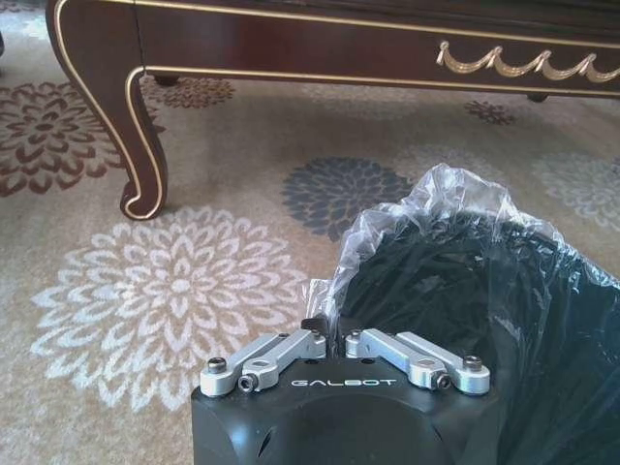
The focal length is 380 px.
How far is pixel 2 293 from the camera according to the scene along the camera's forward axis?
2.045 feet

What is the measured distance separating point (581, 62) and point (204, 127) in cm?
91.7

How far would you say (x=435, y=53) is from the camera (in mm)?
678

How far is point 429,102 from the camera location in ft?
4.867

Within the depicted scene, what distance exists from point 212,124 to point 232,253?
21.18 inches

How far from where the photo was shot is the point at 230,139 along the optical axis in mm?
1075

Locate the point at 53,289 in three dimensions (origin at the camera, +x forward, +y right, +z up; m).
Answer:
(0.641, -0.437, -0.087)

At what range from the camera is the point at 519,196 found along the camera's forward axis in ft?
3.471

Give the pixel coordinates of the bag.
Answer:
(426, 207)

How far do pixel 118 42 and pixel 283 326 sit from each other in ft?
1.670

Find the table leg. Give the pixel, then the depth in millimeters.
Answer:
(137, 127), 659 millimeters

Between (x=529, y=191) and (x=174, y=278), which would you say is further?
(x=529, y=191)

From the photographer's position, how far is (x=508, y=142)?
1.300m

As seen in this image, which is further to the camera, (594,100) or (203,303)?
(594,100)

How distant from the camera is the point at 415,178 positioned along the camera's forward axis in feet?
3.442

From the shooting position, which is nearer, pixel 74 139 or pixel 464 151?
pixel 74 139

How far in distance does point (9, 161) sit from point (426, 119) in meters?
1.230

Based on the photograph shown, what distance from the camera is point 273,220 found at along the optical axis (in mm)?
848

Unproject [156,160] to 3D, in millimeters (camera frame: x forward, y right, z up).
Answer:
(713, -291, 145)
